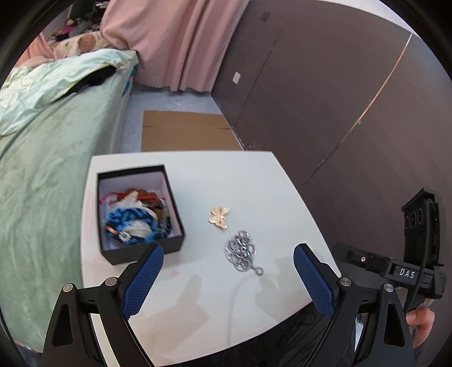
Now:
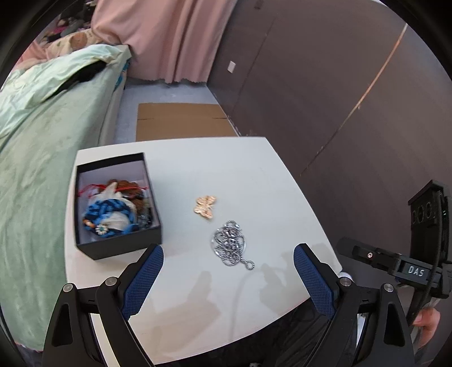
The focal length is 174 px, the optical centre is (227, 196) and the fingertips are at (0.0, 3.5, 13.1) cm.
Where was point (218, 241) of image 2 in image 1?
[231, 249]
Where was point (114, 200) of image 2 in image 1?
[137, 209]
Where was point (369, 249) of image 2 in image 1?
[362, 253]
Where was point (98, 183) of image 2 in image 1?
[118, 191]
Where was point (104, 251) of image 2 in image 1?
[126, 257]
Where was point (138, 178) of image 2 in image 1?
[155, 187]
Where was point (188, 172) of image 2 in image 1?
[202, 184]
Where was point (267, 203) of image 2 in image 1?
[274, 215]
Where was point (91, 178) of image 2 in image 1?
[110, 186]
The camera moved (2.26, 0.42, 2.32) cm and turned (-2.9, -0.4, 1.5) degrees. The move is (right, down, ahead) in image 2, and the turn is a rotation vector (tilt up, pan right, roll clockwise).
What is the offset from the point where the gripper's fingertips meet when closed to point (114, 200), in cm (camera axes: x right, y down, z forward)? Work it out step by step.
Match in image 1: (137, 209)
Lens distortion: too large to triangulate
Depth ≈ 17.6 cm
Right of the camera ≈ -13.4 cm
Down from the camera ≈ 0.5 cm
From the fingertips = (right, down, depth) − fingertips = (-13.4, 0.5, 17.6) − (0.0, 3.5, 13.1) = (-13.4, -3.0, 4.5) cm
Is that point where the fingertips would close? no
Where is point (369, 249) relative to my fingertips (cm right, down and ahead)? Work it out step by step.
Match in image 1: (362, 253)
Lens distortion: too large to triangulate
Depth ≈ 11.8 cm
Right of the camera ≈ 13.4 cm
Down from the camera ≈ 5.0 cm
From the fingertips = (right, down, depth) − fingertips = (13.4, 5.0, 11.8) − (0.0, 3.5, 13.1) = (13.4, 1.5, -1.3) cm
Is that point where the fingertips would close? no
